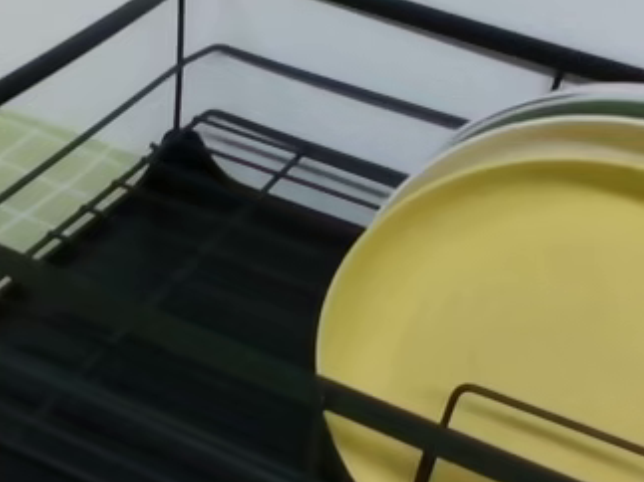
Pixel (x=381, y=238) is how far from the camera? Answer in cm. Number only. 43.8
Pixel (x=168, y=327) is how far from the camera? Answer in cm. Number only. 39.5
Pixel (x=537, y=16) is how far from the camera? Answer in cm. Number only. 59.8
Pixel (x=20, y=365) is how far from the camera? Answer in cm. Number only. 48.1
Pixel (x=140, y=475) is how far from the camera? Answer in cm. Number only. 47.6
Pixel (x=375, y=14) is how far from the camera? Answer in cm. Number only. 62.6
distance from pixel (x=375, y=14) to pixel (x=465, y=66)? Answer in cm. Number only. 5.3
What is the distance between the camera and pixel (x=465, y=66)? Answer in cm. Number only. 63.2
